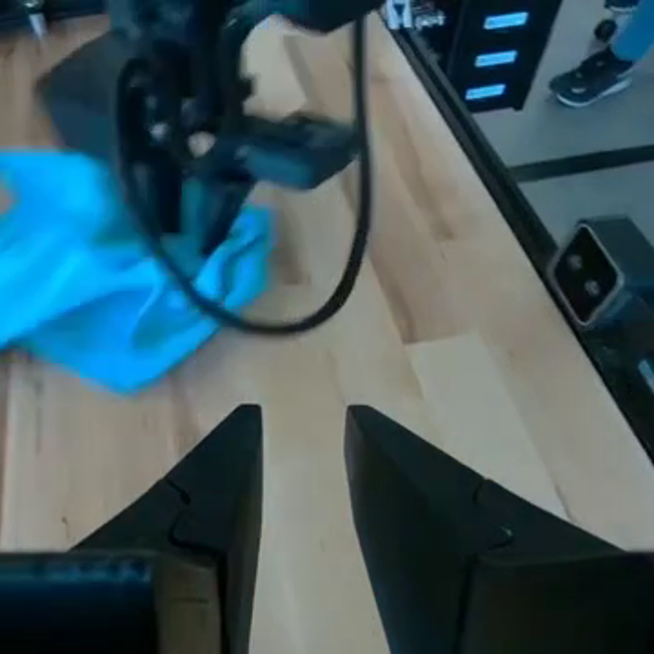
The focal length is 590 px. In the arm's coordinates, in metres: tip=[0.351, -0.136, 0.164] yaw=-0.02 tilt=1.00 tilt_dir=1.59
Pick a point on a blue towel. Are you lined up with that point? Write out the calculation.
Blue towel: at (49, 284)
Going straight down, the gripper lands at: (304, 625)
Offset right in the image ≈ -0.130 m
Offset up in the image ≈ 0.158 m
Image right, in the arm's axes = (cos(yaw), sin(yaw)) = (cos(-0.02), sin(-0.02)) = (1.000, -0.020)
Image up, in the arm's axes = (-sin(yaw), cos(yaw)) = (0.020, 1.000)
Move = offset right * image right + offset up * image up = -0.130 * (1.000, -0.020) + 0.158 * (0.020, 1.000) = (-0.127, 0.161) m
Target = tip + move = (0.351, -0.136) + (-0.127, 0.161) = (0.224, 0.025) m
Distance to move = sqrt((-0.127)^2 + 0.161^2) = 0.205 m
Lined up (within 0.02 m)? 0.205 >= 0.02, so no
